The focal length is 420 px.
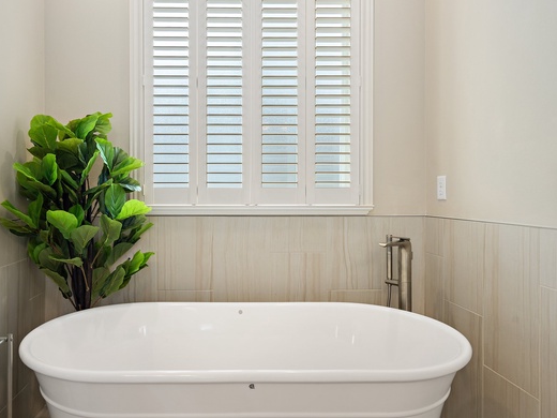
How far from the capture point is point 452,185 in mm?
2026

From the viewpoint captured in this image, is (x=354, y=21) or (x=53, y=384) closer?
(x=53, y=384)

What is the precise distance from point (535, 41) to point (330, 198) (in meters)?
1.12

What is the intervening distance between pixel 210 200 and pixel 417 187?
1.11 m

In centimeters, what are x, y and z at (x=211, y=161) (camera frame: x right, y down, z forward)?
(-35, -25, 221)

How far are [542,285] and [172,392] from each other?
49.2 inches

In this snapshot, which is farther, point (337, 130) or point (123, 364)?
point (337, 130)

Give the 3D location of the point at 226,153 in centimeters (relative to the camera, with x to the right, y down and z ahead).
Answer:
(-27, -29, 221)

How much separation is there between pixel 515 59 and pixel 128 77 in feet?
5.80

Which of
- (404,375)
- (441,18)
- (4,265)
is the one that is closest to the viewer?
(404,375)

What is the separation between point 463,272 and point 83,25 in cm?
224

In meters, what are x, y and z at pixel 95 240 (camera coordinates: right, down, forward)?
(-0.94, 0.16, 2.14)

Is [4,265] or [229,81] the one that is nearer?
[4,265]

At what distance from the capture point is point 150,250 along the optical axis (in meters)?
2.20

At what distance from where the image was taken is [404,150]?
7.53 feet

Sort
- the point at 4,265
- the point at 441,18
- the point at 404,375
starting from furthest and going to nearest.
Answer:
the point at 441,18
the point at 4,265
the point at 404,375

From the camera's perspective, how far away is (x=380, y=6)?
2.27m

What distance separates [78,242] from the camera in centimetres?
177

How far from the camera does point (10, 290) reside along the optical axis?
71.5 inches

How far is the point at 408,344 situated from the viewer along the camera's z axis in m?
1.83

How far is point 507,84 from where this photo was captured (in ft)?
5.33

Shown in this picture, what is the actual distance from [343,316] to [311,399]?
783mm

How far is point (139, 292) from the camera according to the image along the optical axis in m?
2.20
